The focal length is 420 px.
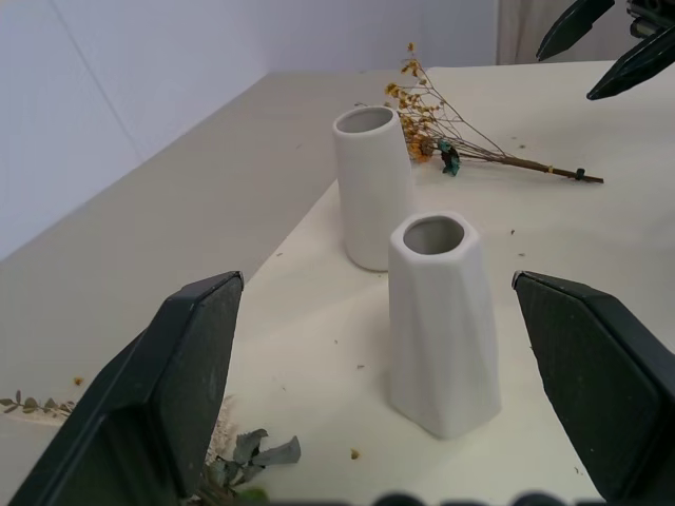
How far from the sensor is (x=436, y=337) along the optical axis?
23.0 cm

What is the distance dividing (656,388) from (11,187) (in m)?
0.67

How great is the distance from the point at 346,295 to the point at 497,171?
229mm

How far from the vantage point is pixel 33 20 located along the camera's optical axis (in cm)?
52.2

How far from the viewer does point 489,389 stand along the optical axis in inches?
9.94

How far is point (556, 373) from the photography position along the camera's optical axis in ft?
0.28

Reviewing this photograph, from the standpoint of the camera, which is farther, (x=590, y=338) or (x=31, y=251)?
(x=31, y=251)

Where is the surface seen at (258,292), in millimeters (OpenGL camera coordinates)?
(-76, -36, -400)

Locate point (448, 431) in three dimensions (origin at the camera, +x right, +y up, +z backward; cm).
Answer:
(6.7, -10.8, -25.2)

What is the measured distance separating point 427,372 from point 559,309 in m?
0.17

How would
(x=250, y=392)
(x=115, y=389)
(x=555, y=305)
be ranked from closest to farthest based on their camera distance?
(x=115, y=389) < (x=555, y=305) < (x=250, y=392)

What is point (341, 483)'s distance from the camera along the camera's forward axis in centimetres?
24.9

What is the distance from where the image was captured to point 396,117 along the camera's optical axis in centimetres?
32.0

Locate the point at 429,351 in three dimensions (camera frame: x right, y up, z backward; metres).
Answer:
(0.052, -0.055, -0.235)

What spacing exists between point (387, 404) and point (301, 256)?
0.19 meters

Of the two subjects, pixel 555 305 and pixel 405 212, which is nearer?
pixel 555 305

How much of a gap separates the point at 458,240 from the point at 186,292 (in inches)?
6.17

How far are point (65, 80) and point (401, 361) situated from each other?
0.60 metres

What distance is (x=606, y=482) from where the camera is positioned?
0.230ft

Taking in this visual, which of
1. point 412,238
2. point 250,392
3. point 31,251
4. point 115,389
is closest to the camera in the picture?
point 115,389

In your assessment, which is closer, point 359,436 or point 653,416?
point 653,416

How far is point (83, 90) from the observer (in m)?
0.59

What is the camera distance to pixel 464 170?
18.56 inches
